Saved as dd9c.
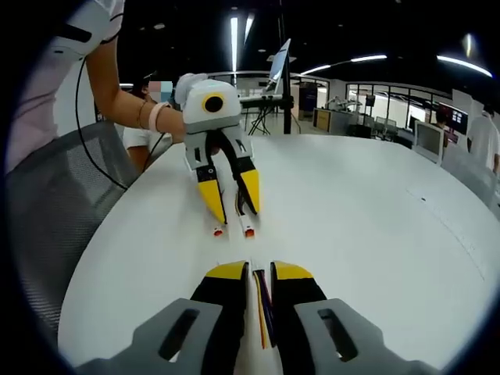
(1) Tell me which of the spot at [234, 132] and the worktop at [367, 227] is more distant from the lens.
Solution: the spot at [234, 132]
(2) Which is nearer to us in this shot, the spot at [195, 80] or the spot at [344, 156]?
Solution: the spot at [195, 80]
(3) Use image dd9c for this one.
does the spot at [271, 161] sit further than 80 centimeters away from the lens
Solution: no
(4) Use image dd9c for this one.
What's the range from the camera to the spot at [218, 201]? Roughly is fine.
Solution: 17 centimeters
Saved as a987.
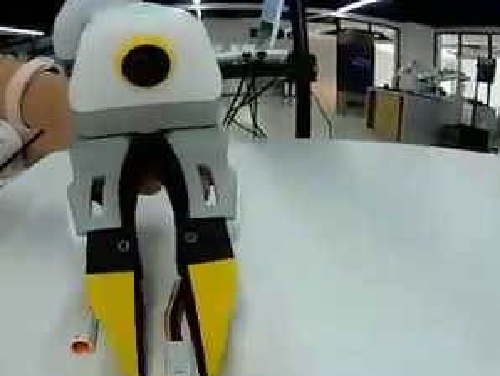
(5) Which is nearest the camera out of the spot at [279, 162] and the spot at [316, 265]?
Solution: the spot at [316, 265]
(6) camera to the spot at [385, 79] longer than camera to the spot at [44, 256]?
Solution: yes
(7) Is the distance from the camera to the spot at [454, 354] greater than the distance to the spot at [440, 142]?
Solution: no
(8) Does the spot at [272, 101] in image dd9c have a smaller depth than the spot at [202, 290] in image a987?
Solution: no
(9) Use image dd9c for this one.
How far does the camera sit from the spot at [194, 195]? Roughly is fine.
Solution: 25 centimeters
